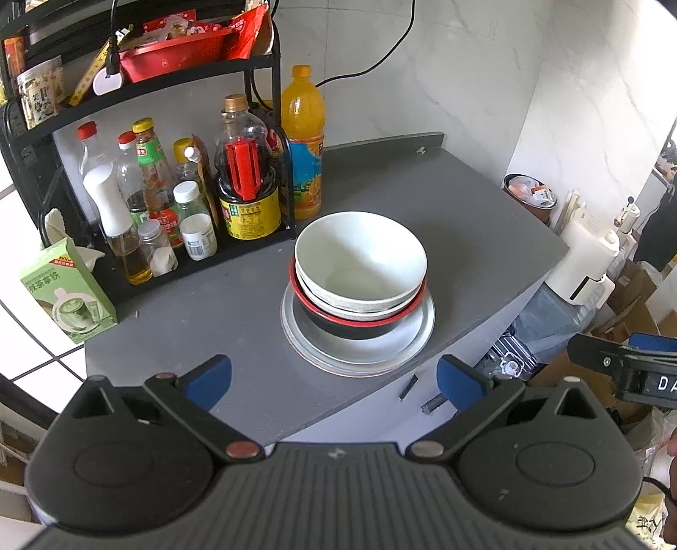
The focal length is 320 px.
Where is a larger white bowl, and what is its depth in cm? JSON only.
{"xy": [360, 262], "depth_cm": 43.1}
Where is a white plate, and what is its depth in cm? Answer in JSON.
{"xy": [297, 339], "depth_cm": 39.5}
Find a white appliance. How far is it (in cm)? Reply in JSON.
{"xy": [579, 277], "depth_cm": 75.8}
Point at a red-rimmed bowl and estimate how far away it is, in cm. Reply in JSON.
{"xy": [339, 327], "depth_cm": 34.4}
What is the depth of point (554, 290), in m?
0.850
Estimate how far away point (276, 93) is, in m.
0.391
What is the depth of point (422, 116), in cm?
78.7
